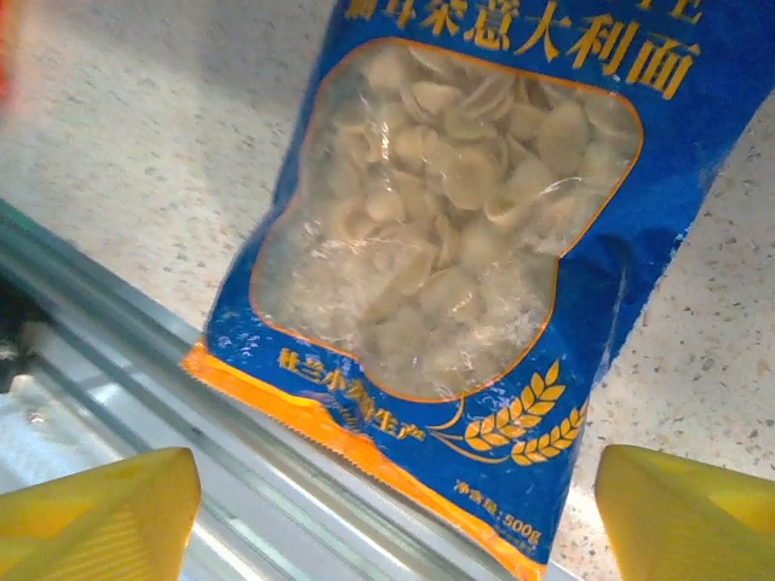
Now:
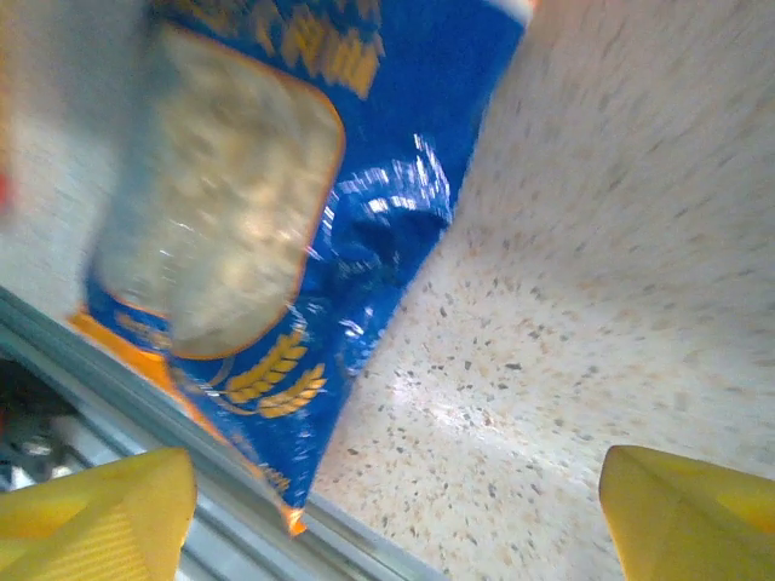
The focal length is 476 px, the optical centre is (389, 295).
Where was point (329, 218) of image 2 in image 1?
moved
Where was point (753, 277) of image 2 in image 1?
[719, 218]
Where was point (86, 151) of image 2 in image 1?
[107, 58]
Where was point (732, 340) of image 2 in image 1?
[696, 269]
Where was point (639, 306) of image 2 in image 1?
hidden
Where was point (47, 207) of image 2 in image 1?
[52, 110]
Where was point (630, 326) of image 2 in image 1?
hidden
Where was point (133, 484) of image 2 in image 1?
on the gripper
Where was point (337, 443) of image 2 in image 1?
hidden
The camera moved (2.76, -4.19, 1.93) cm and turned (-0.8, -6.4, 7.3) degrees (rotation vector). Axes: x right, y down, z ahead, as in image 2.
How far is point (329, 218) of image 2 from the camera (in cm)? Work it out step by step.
Same point in image 1: it moved, so can't triangulate
Estimated depth ≈ 16.7 cm
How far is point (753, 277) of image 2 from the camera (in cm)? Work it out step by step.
Same point in image 1: (719, 218)
Lens distortion: small
Corrected for the turn = (719, 218) rotated by (0.8, 6.4, -7.3) degrees = (791, 155)
Disparity in y = 155 − 277 = -122 px
Pixels from centre = 155 − 295 = -140 px
Depth = (focal length × move down − pixels from centre × move ahead) / disparity = (476 × (-4.19) − (-140) × 1.93) / (-122) = (-1994.44 − (-270.2)) / (-122) = -1724.24 / (-122) = 14.1 cm
